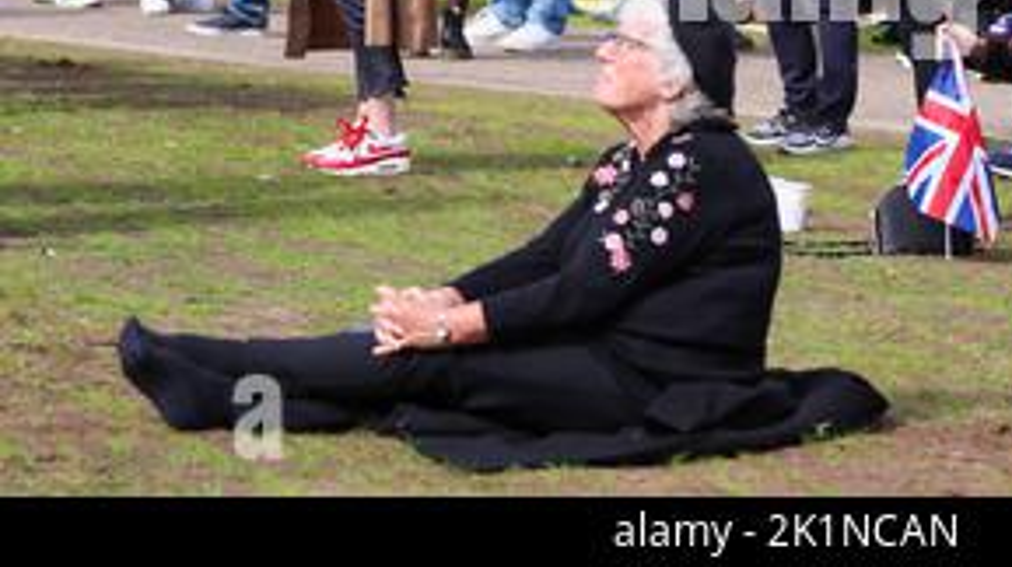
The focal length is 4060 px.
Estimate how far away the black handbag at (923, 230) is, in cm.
1271.9
